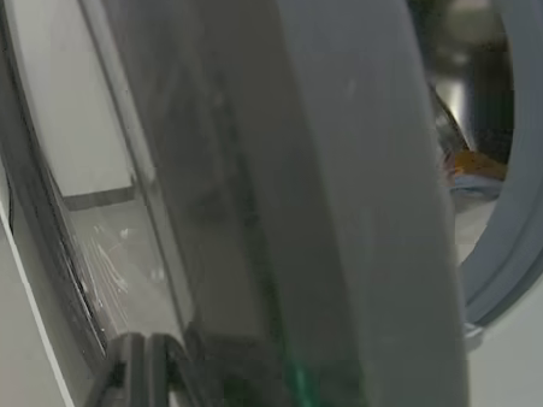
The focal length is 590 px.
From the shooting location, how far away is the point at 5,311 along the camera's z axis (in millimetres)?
1117

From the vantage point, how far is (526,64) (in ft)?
0.85

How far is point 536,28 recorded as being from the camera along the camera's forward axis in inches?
9.86

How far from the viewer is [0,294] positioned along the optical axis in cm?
118.6

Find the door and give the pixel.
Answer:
(320, 181)
